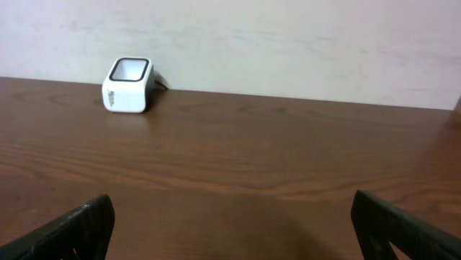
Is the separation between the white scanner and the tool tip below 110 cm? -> yes
